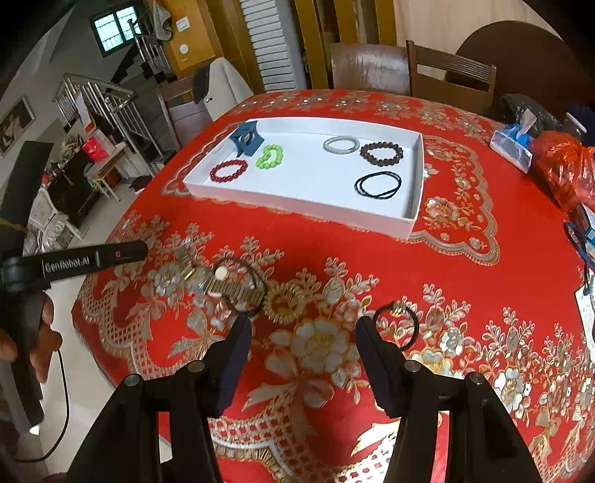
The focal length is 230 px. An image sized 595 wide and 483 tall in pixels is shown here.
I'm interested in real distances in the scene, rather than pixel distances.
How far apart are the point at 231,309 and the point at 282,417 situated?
117mm

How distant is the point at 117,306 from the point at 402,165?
47.2 centimetres

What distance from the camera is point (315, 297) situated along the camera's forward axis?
0.714 ft

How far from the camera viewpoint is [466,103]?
0.572 meters

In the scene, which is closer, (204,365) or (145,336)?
(204,365)

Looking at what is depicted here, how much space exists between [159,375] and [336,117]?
1.761 feet

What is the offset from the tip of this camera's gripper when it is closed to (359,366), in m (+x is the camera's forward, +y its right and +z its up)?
(0.048, 0.050, -0.051)

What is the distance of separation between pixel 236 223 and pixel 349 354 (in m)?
0.208

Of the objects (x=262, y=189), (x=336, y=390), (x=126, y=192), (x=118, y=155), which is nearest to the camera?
(x=336, y=390)

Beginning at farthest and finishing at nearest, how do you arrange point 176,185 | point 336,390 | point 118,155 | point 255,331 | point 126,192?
point 126,192 > point 118,155 > point 176,185 > point 255,331 > point 336,390

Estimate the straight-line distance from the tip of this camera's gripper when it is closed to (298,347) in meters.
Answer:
0.076

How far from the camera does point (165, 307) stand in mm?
239

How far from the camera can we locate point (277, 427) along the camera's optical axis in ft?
0.523

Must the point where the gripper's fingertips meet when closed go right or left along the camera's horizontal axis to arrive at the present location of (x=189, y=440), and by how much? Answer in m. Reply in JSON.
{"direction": "left", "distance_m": 0.031}

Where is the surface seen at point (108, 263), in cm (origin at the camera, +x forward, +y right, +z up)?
(12.6, -14.2, 0.0)

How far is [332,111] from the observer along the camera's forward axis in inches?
17.09

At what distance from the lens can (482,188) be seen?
255 millimetres

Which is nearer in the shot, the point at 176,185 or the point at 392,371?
the point at 392,371

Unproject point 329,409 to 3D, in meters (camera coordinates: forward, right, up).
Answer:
(0.162, 0.025, -0.122)

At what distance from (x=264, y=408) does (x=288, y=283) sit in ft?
0.404

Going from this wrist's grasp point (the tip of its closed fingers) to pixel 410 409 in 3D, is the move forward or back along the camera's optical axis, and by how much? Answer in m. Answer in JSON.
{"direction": "back", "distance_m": 0.075}

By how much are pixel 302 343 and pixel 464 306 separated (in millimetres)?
165

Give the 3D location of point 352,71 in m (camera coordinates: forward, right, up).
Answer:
(0.731, 0.233, 0.851)

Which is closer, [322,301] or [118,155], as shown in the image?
[322,301]

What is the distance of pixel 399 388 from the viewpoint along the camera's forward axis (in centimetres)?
6.7

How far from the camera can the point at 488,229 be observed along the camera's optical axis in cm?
21.9

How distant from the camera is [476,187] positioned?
0.258 meters
